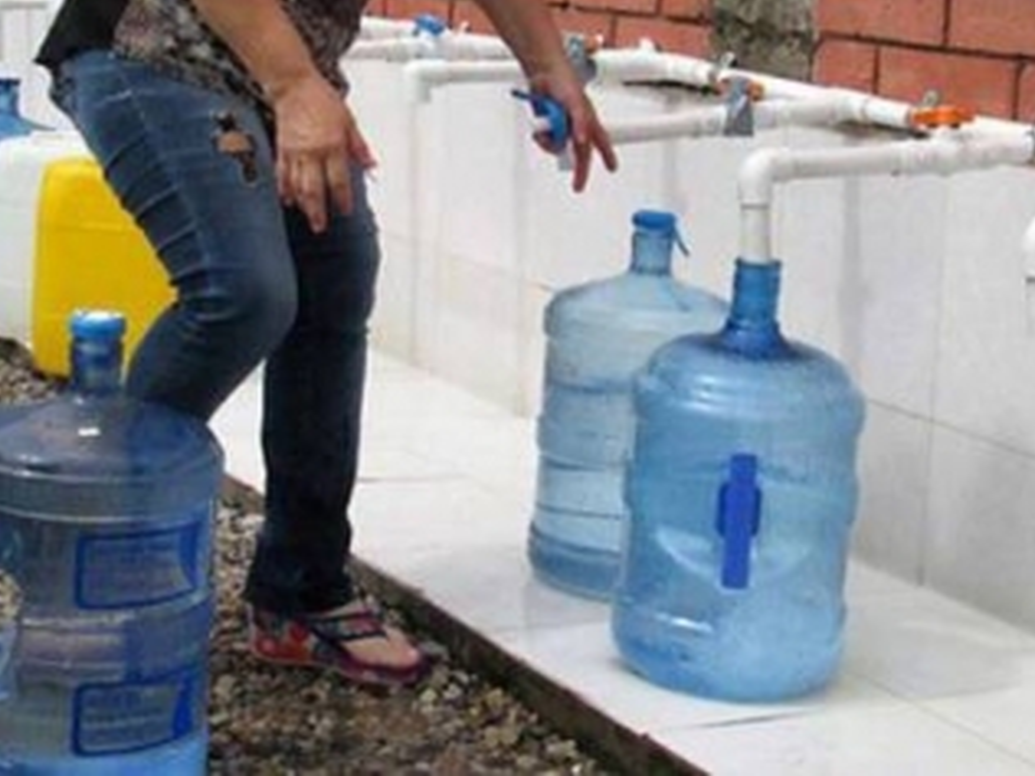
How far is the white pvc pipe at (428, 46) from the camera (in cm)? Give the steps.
Opposite edges: (345, 57), (510, 54)
True size ≈ 35.5 cm
Size in the image = √((510 - 345)² + (57 - 54)²) = 165 px
Focal length ≈ 2080 px
Distance = focal length × true size / size in the image = 2080 × 35.5 / 165 = 447.5 cm
